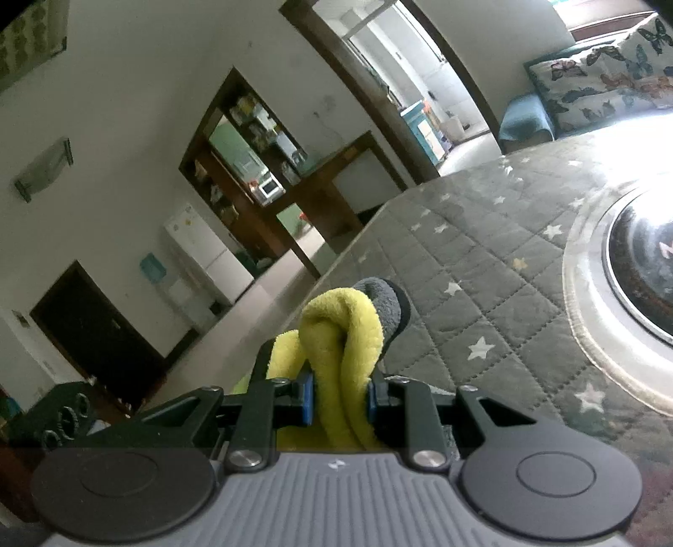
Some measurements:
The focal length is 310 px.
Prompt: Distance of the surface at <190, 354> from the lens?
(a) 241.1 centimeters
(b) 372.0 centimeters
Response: (b) 372.0 centimeters

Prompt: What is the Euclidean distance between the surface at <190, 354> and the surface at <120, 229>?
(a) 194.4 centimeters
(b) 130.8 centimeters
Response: (a) 194.4 centimeters

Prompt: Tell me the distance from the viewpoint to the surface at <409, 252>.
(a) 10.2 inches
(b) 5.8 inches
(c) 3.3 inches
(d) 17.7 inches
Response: (d) 17.7 inches

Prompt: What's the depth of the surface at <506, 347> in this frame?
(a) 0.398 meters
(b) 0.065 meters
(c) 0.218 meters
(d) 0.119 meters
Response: (c) 0.218 meters

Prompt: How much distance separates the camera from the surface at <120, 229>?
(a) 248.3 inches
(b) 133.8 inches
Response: (b) 133.8 inches

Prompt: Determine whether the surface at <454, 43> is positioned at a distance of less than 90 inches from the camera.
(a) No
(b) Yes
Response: (b) Yes

